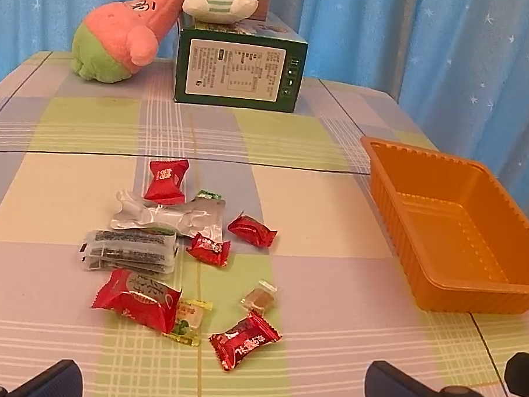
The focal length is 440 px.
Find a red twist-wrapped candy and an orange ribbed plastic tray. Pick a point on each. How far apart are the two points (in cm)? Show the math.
Red twist-wrapped candy: at (140, 298), depth ≈ 34.0 cm
Orange ribbed plastic tray: at (470, 254), depth ≈ 50.5 cm
Offset across the image ≈ 38.8 cm
Depth offset = 50.5 − 34.0 = 16.5 cm
Distance = √(offset across the image² + depth offset²) = √(38.8² + 16.5²) = 42.2 cm
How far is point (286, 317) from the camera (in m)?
0.387
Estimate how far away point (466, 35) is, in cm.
83.6
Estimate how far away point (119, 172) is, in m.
0.514
